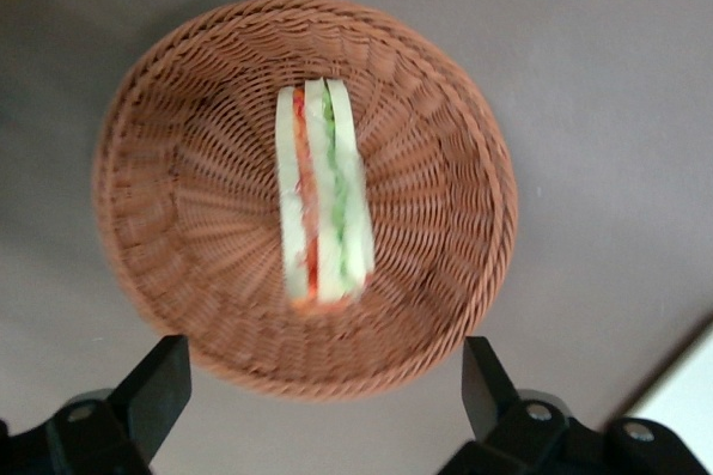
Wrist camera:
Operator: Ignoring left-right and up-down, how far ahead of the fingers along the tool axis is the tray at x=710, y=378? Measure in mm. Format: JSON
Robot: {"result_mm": 205}
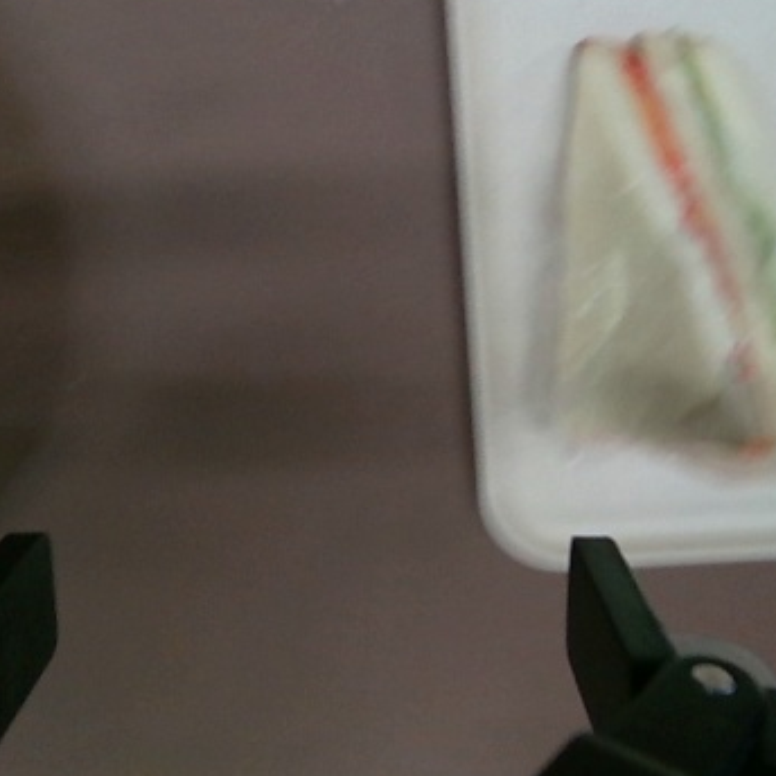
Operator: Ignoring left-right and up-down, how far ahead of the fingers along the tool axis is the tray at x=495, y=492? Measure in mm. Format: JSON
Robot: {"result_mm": 174}
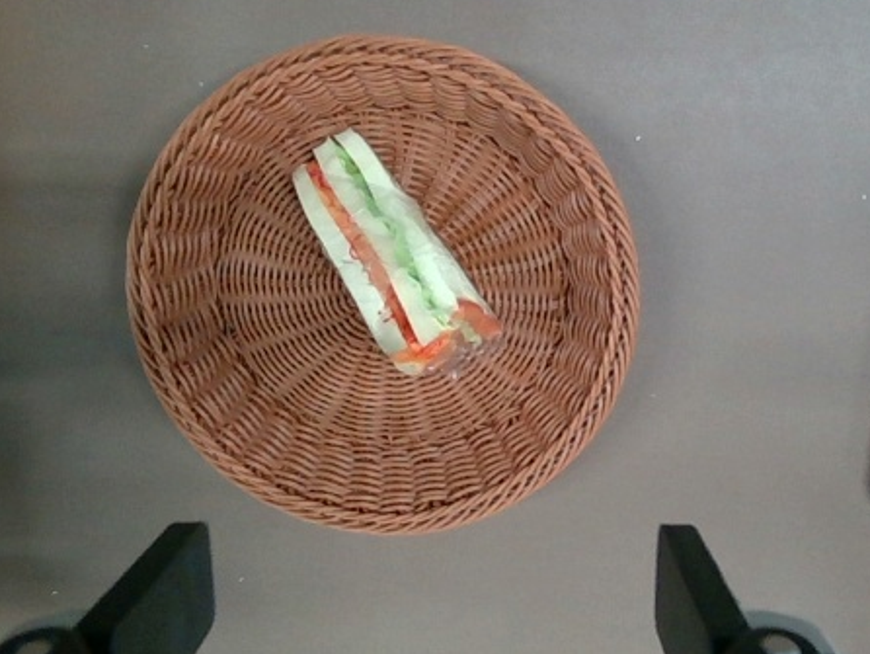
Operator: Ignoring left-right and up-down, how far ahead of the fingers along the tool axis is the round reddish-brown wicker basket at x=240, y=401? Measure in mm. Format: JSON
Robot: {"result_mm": 307}
